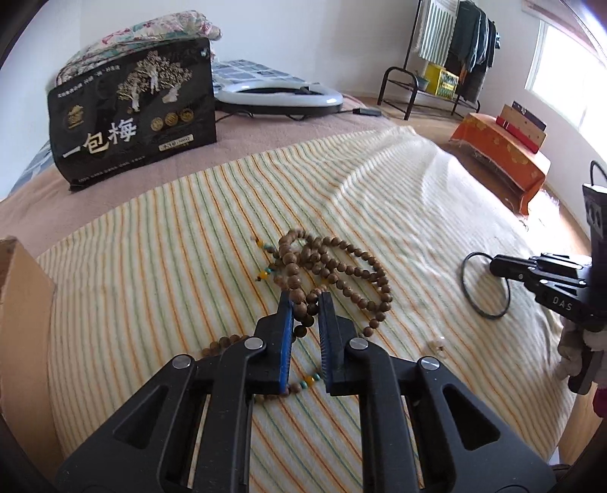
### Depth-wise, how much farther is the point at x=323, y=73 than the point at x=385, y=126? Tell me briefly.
Roughly 108.7 centimeters farther from the camera.

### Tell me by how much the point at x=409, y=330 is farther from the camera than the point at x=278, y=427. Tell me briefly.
Estimated 4.7 centimeters.

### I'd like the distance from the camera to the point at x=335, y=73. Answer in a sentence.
Its depth is about 150.2 centimeters.

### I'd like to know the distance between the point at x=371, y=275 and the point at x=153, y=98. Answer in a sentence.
My estimate is 30.4 centimeters.

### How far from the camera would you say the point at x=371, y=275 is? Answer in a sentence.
The depth is 16.1 centimeters.

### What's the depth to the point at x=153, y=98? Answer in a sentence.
It's about 20.0 centimeters away.

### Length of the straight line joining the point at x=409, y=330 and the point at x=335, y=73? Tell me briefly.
Estimated: 194.2 centimeters.

